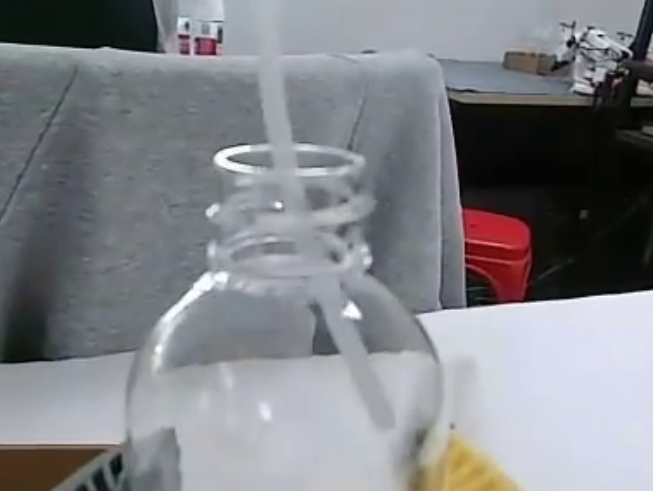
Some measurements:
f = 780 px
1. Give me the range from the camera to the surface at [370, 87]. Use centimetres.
54.1cm
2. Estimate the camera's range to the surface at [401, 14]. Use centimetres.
234.2cm
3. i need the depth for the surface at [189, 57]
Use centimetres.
47.4cm
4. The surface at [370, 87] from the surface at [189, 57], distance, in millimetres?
131mm
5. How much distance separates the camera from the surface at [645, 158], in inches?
84.6in
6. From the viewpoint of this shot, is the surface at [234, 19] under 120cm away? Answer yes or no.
no
